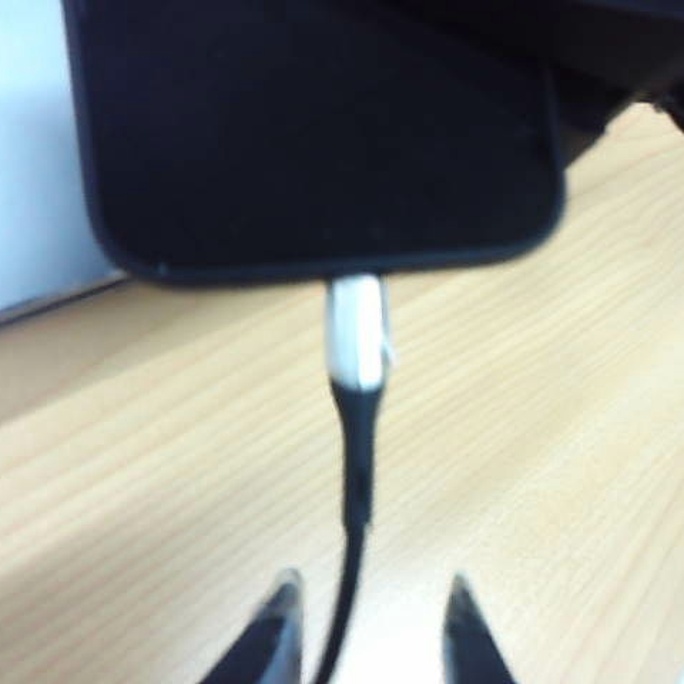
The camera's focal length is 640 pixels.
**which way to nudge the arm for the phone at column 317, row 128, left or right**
left

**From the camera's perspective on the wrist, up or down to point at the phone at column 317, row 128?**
up

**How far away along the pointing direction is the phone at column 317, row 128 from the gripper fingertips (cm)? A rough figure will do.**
5 cm

